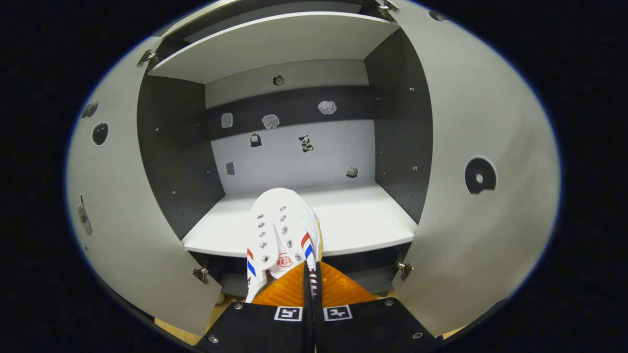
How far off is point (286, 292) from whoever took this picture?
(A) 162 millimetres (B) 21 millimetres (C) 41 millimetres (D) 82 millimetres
(D)
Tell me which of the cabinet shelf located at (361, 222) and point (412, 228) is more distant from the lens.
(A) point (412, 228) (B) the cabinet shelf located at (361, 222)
(B)
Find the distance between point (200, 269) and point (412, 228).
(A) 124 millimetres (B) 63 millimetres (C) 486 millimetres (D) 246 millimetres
(C)
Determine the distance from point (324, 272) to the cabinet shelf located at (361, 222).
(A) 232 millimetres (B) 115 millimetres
(A)
